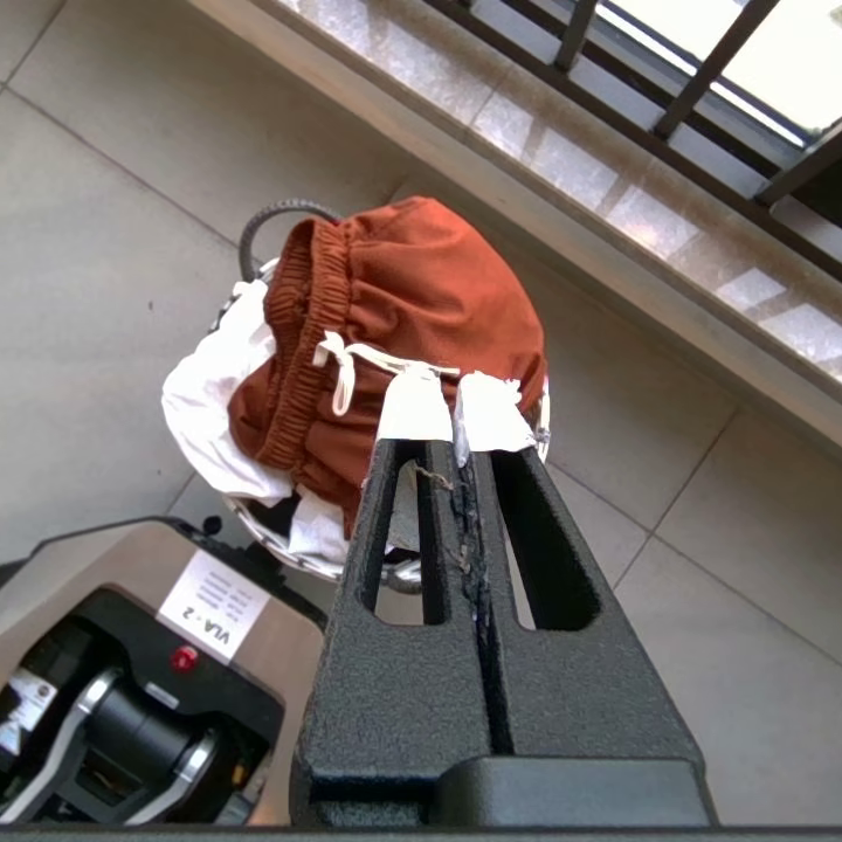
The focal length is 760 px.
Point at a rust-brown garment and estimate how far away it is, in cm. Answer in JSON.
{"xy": [394, 278], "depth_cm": 68.2}
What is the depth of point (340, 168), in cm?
119.0
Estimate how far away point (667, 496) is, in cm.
114.5
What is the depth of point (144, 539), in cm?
90.0
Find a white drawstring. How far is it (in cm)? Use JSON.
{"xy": [331, 346], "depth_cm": 67.5}
